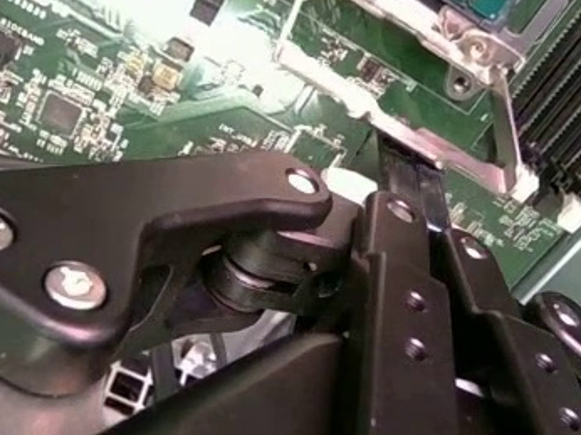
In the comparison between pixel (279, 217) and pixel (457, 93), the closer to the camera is pixel (279, 217).
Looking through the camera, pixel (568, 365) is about 4 in away.
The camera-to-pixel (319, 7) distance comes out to 7 in.
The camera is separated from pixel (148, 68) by 8 in.
